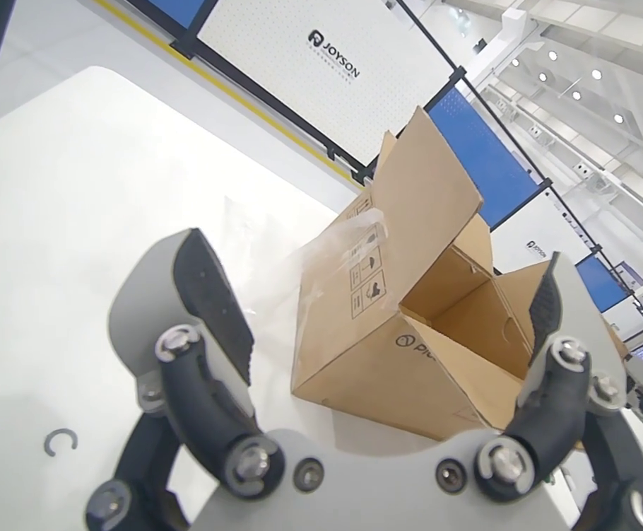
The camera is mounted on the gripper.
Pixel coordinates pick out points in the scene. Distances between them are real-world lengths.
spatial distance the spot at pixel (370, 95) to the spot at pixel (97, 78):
2.14 m
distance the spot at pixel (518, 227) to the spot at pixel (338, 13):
2.44 m
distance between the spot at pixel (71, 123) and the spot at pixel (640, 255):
8.49 m
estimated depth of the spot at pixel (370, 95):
2.28 m
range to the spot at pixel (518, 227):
3.03 m
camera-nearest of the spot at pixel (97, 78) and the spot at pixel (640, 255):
the spot at pixel (97, 78)
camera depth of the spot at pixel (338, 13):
1.94 m
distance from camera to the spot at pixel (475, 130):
2.43 m
